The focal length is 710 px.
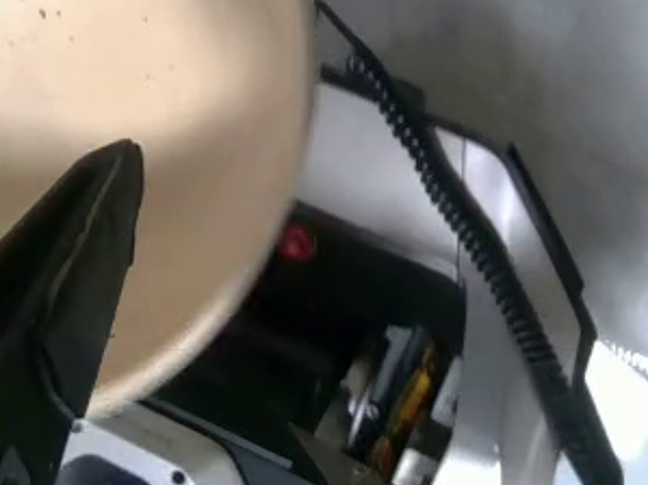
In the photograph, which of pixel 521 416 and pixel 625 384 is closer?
pixel 521 416

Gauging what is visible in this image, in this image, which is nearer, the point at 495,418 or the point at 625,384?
the point at 495,418

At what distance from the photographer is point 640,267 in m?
0.687

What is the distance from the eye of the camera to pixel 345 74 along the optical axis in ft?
1.657

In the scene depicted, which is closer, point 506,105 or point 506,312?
point 506,312

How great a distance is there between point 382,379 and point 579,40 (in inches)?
14.62

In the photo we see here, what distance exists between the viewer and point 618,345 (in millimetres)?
710

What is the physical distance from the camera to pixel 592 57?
658mm

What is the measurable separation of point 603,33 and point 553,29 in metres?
0.046

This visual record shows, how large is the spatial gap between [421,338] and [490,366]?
2.18 inches

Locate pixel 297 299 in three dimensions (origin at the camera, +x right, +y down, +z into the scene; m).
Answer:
(-0.019, 0.043, 0.549)

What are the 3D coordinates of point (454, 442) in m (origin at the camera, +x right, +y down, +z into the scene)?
(0.096, 0.147, 0.535)

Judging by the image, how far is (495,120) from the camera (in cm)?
69.8

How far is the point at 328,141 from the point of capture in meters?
0.506

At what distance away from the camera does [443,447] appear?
1.791 feet

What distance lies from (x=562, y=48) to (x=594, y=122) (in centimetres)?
7.8

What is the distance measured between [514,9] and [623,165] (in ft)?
0.603

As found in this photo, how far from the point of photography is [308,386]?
55.2 cm

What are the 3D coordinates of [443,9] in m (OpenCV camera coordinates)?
(0.119, -0.231, 0.689)

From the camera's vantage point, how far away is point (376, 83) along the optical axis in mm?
483

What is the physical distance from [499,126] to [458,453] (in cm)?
32.4
